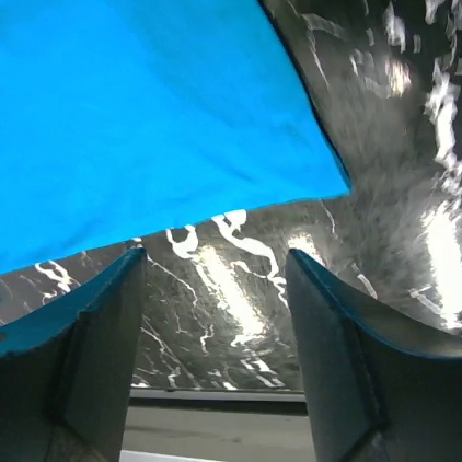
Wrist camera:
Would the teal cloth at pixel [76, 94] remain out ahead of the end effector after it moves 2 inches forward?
yes
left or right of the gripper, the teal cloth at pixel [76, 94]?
left
